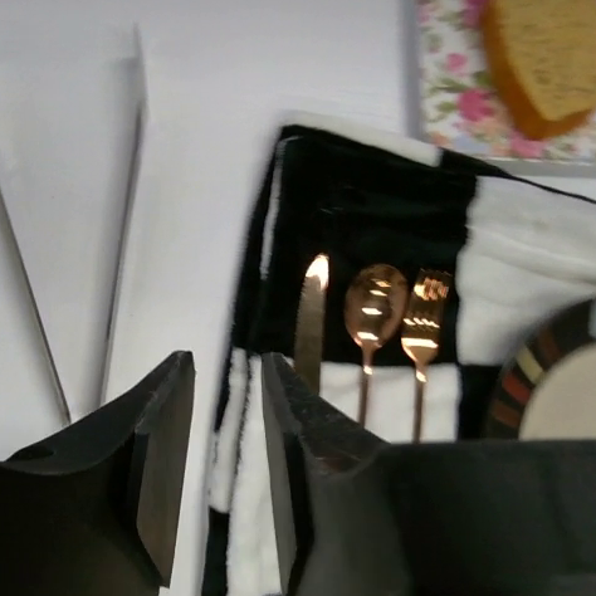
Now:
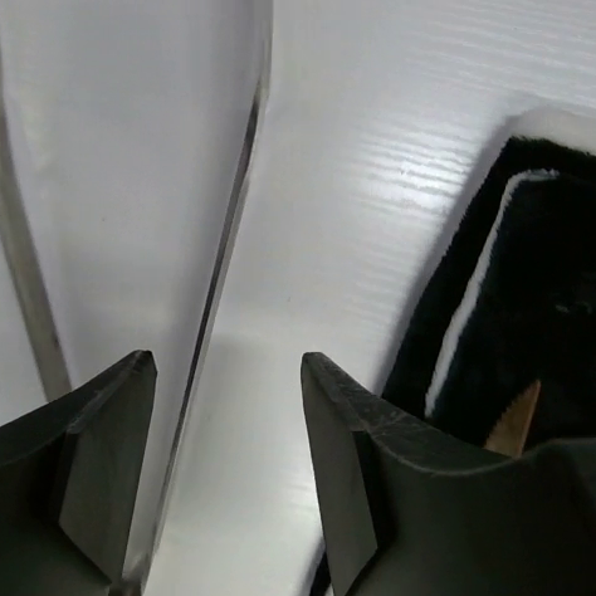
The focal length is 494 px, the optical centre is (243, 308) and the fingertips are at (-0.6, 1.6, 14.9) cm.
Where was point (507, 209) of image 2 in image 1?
[283, 156]
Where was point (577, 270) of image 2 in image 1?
[327, 187]
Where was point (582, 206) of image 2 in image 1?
[321, 151]
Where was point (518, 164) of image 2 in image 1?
[284, 134]
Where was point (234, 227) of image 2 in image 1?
[134, 191]
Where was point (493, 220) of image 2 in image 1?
[277, 162]
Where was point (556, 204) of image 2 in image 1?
[307, 151]
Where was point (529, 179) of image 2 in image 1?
[291, 140]
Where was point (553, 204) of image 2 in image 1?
[306, 151]
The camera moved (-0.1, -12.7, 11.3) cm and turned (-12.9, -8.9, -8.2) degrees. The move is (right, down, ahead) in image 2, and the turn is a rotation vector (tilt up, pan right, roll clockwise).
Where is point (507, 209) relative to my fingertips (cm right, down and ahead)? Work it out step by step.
Match in image 1: (283, 156)
Lens distortion: small
Corrected for the turn = (283, 156) rotated by (12.9, 8.9, 8.2) degrees = (404, 30)
Disparity in y = 30 − 209 = -179 px
Pixels from centre = 30 − 308 = -278 px
Depth = (focal length × move down − pixels from centre × move ahead) / disparity = (494 × (-12.7) − (-278) × 11.3) / (-179) = (-6273.8 − (-3141.4)) / (-179) = -3132.4 / (-179) = 17.5 cm
Right of the camera = (x − centre x) × depth / focal length = (507 − 243) × 17.5 / 494 = 9.4 cm
Down from the camera = (y − centre y) × depth / focal length = (209 − 308) × 17.5 / 494 = -3.5 cm
Offset = (right, down, depth) − fingertips = (9.4, -3.5, 17.5) − (-0.6, 1.6, 14.9) = (10.0, -5.1, 2.6) cm
Would closing now pinch that exact spot? no
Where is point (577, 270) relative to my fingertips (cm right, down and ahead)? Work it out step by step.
Match in image 1: (327, 187)
Lens distortion: small
Corrected for the turn = (327, 187) rotated by (12.9, 8.9, 8.2) degrees = (448, 73)
Disparity in y = 73 − 270 = -197 px
Pixels from centre = 73 − 308 = -235 px
Depth = (focal length × move down − pixels from centre × move ahead) / disparity = (494 × (-12.7) − (-235) × 11.3) / (-197) = (-6273.8 − (-2655.5)) / (-197) = -3618.3 / (-197) = 18.4 cm
Right of the camera ≈ 12.7 cm
Down from the camera ≈ -1.4 cm
Offset = (right, down, depth) − fingertips = (12.7, -1.4, 18.4) − (-0.6, 1.6, 14.9) = (13.3, -3.0, 3.5) cm
Would closing now pinch that exact spot? no
